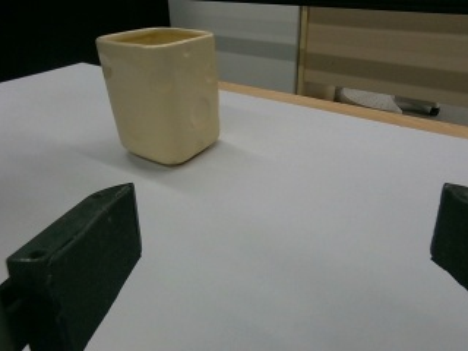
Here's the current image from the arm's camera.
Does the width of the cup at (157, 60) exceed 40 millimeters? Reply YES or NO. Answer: YES.
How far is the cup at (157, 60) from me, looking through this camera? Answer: Maybe 9.5 inches.
